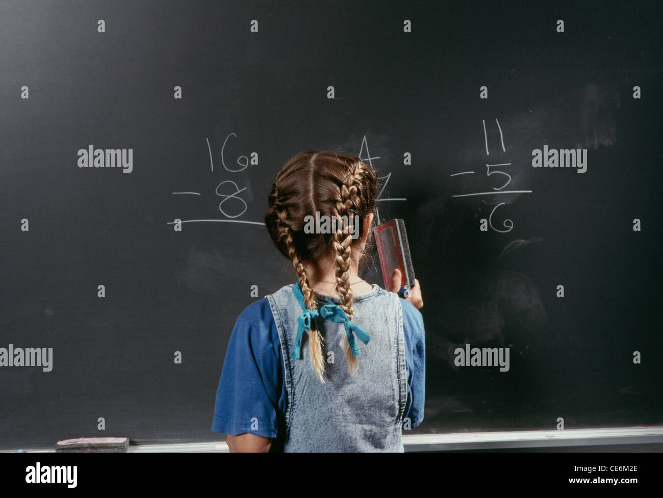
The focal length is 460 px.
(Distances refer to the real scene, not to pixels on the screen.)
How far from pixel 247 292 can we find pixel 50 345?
54 centimetres

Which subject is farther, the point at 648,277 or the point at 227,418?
the point at 648,277

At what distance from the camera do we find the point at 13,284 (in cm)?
122

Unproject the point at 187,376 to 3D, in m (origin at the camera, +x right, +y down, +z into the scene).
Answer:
(-0.39, 0.35, 1.24)

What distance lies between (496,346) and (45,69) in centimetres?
144

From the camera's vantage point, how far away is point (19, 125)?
1224 millimetres

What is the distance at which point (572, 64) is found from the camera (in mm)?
1275

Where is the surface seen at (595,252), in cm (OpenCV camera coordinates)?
(75, 1, 129)

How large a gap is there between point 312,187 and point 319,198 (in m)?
0.02

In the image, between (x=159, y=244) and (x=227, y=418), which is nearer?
(x=227, y=418)

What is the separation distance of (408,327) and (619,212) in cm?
81

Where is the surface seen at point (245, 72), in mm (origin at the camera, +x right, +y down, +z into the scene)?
(-232, -476, 1234)

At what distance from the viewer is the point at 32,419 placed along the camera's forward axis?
48.1 inches

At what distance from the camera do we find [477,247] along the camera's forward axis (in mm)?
1272

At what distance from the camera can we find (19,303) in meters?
1.23

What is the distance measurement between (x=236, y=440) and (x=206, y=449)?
43cm

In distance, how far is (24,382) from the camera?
1.22 metres

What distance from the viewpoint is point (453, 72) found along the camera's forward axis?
1.26m

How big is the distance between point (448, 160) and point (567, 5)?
544mm

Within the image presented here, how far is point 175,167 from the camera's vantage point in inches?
48.6

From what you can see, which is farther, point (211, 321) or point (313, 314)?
point (211, 321)
